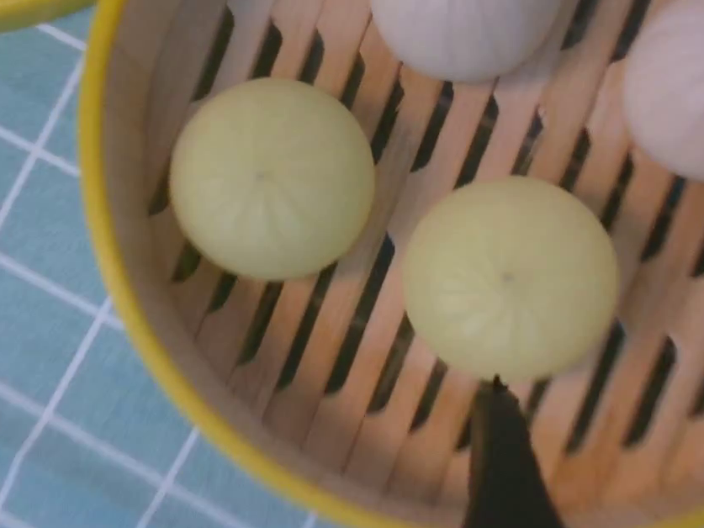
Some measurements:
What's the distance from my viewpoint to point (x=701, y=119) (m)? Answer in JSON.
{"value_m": 0.191}
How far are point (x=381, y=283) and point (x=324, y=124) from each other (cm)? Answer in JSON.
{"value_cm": 5.5}
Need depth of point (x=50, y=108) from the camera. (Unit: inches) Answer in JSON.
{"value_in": 10.4}
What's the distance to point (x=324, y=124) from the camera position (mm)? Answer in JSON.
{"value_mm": 201}
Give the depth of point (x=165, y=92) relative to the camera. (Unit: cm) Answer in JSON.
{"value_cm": 22.9}
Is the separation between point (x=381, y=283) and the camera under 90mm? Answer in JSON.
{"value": false}
